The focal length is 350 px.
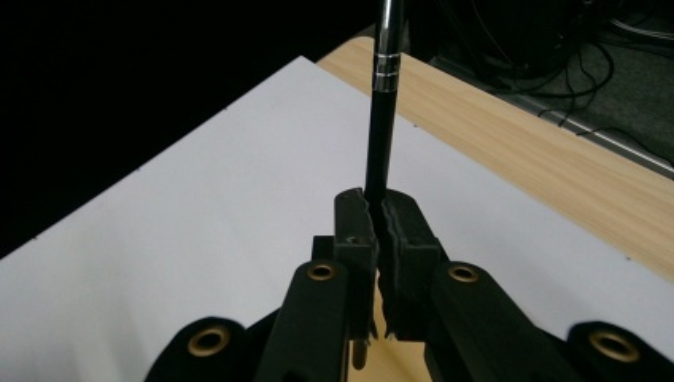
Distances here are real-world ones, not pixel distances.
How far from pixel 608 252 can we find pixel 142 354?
14.52 inches

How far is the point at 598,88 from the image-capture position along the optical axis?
1219 millimetres

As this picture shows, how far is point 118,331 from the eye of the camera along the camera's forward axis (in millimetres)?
298

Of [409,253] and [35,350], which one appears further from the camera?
[35,350]

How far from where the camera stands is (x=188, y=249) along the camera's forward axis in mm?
329

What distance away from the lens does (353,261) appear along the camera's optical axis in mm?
77

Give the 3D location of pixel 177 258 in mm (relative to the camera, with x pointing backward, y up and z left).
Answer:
(-326, -64, 151)

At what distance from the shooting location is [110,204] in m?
0.39

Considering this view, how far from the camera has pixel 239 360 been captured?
0.05 m

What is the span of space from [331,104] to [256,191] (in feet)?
0.43

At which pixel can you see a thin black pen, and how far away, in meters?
(385, 96), 0.086 meters

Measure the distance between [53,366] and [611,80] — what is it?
1.63 meters

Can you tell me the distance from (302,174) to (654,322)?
0.938ft

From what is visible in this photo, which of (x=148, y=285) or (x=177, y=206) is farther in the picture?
(x=177, y=206)

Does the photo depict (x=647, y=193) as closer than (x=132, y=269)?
Yes

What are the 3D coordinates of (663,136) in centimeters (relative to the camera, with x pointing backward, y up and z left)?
(-107.0, 17.0, -102.0)

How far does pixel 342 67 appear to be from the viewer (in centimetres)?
46.6

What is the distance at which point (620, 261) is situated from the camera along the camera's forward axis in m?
0.24
